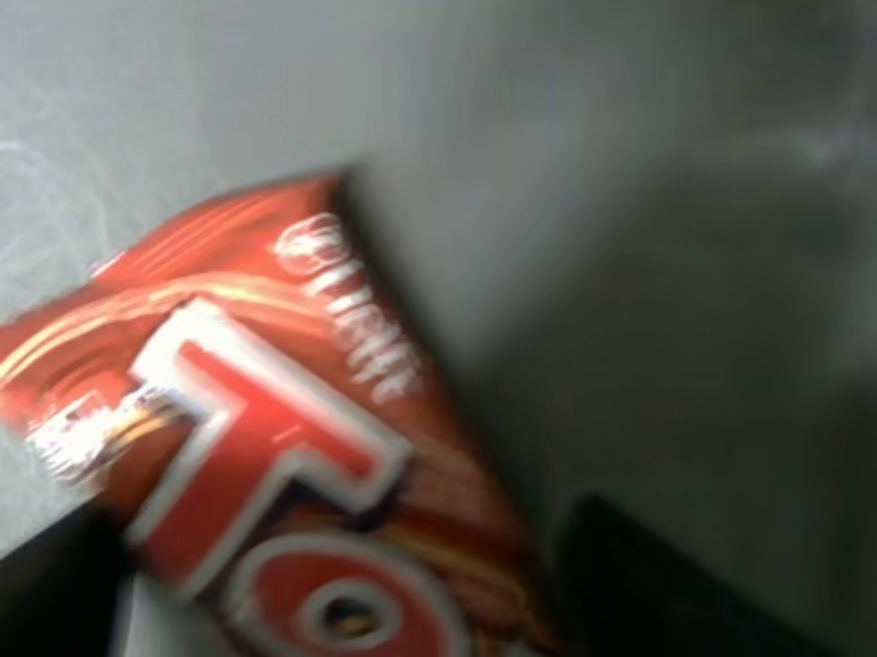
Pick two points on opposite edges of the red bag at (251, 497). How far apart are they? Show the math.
Real size ≈ 4.7 cm
Edge pixels: (133, 562), (450, 391)
Size in the image = √((450 − 133)² + (562 − 391)²) = 360 px
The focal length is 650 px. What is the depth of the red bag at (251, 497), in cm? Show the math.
Depth = focal length × real size ÷ size in the image = 650 × 4.7 ÷ 360 = 8.5 cm
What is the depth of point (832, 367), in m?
0.10
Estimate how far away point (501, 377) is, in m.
0.10
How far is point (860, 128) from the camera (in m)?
0.10
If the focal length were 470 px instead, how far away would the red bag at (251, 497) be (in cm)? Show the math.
Depth = focal length × real size ÷ size in the image = 470 × 4.7 ÷ 360 = 6.1 cm
